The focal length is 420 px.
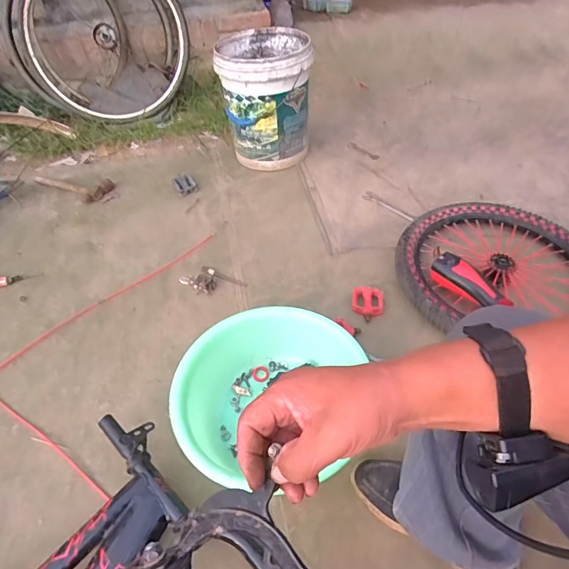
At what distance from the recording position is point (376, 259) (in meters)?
1.152

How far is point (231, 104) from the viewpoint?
4.426 ft

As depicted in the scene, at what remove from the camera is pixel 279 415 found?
0.305 metres

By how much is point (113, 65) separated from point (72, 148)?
1.529 ft

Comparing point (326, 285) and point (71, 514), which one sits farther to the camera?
point (326, 285)

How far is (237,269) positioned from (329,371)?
0.857 metres

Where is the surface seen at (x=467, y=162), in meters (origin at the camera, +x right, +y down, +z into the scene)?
(0.616, -0.410, 1.413)

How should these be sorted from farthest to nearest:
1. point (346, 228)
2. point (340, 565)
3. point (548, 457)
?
point (346, 228)
point (340, 565)
point (548, 457)

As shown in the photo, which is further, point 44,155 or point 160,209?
point 44,155

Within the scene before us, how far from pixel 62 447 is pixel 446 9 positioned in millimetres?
2381

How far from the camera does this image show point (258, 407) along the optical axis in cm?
30.5

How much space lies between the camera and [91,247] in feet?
4.022

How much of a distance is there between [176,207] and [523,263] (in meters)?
1.005

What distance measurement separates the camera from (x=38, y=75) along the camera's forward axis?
1.636 meters

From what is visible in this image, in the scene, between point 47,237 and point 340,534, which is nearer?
point 340,534

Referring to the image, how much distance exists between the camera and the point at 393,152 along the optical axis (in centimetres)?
149.2

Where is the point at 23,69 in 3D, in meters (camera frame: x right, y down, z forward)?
(-1.053, -0.867, 1.696)

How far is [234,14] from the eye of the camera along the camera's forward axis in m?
1.895

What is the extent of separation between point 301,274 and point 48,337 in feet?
2.054

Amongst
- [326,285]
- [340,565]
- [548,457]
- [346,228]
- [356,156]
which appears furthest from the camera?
[356,156]

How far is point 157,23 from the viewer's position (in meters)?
1.805

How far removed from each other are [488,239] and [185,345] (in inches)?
33.30

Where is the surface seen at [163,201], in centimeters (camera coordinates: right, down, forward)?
(-40.0, -27.4, 138.5)
